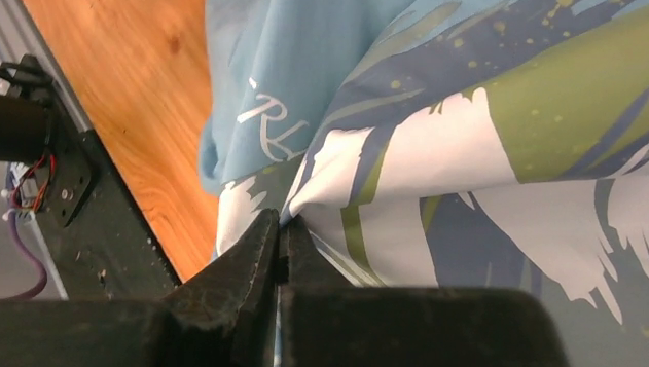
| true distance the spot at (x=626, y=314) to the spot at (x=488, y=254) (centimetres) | 5 |
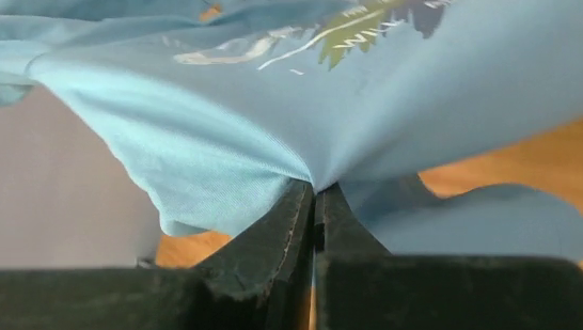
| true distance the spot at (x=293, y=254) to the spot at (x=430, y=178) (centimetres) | 45 |
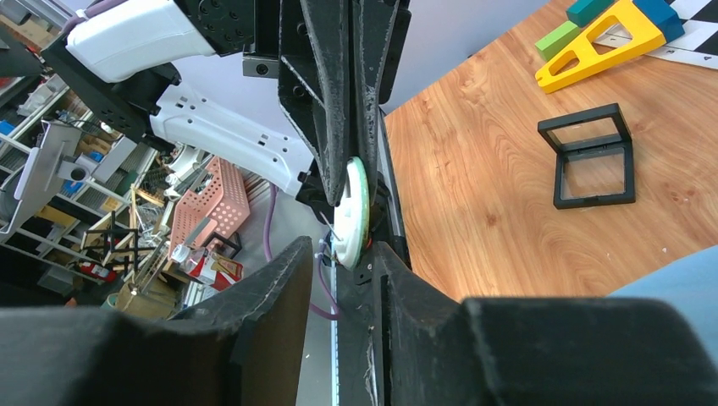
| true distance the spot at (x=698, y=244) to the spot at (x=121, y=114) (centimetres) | 57 |
